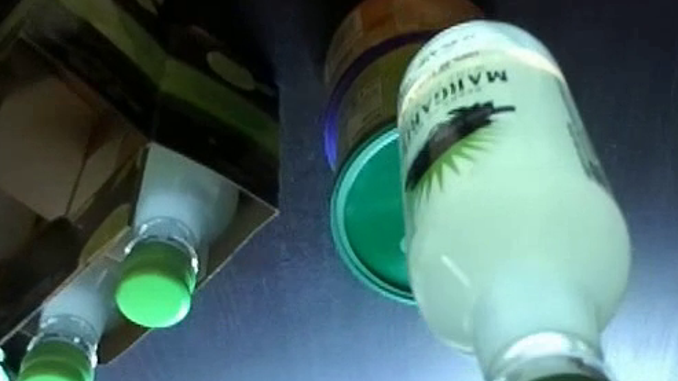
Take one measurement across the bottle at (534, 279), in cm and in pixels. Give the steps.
True size ≈ 4.4 cm
Opposite edges: (412, 288), (628, 273)
Size in the image = sqrt((628 - 412)^2 + (288 - 273)^2) = 217 px
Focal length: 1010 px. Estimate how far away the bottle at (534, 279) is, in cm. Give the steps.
Depth = focal length * true size / size in the image = 1010 * 4.4 / 217 = 20.5 cm
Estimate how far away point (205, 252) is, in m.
0.392
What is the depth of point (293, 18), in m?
0.453
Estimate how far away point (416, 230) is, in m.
0.216
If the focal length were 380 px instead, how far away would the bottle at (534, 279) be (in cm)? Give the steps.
Depth = focal length * true size / size in the image = 380 * 4.4 / 217 = 7.7 cm
